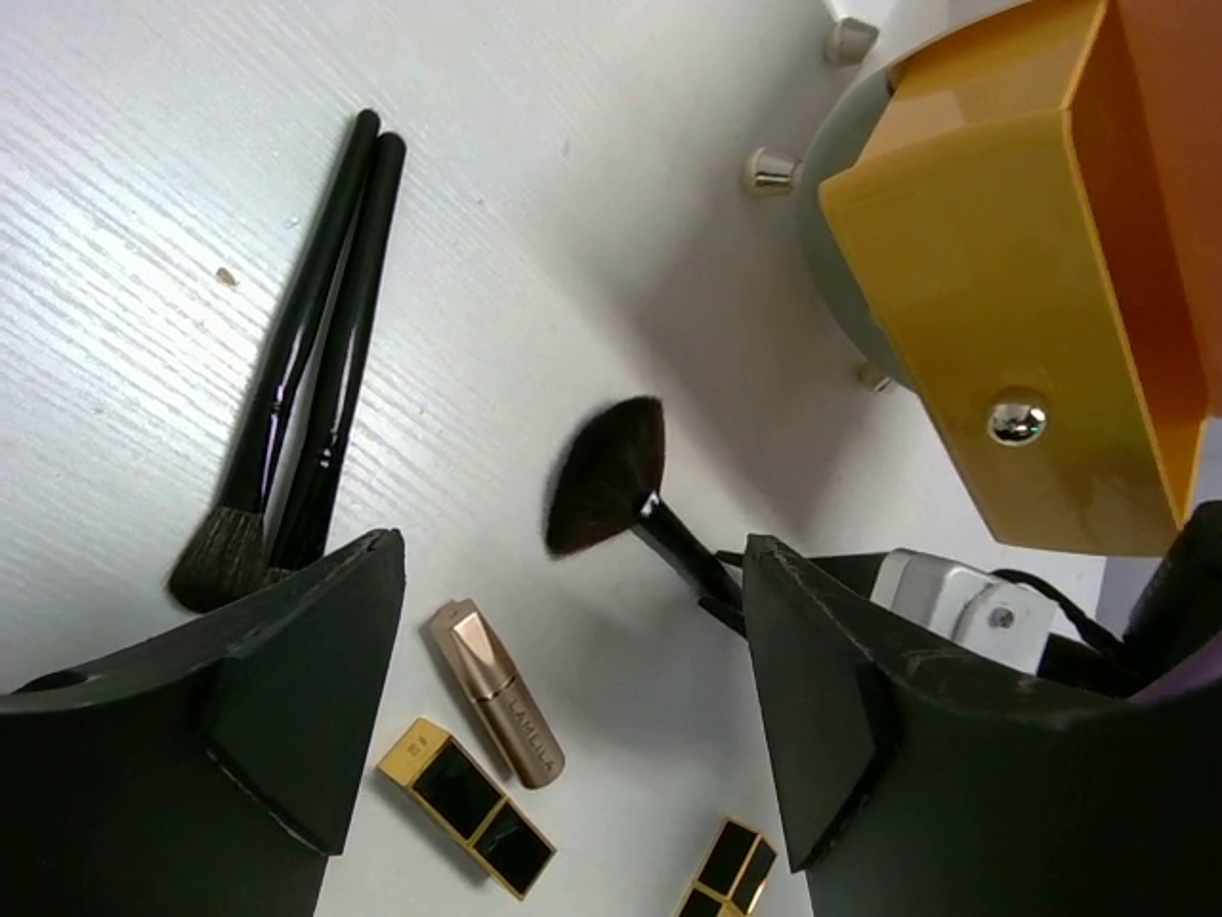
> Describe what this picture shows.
Makeup brushes and lipstick-like tubes lie on a pale surface beside a yellow object, with dark gripper fingers reaching in from the lower edges.
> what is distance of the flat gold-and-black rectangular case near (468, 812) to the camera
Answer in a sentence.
The flat gold-and-black rectangular case near (468, 812) lies at roughly 26.3 cm from the camera.
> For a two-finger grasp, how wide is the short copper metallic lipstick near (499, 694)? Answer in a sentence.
The breadth of the short copper metallic lipstick near (499, 694) is about 2.1 cm.
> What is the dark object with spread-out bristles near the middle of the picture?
A fan-shaped makeup brush
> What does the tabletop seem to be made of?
It seems to be made of wood or a wood-look laminate with a pale finish.
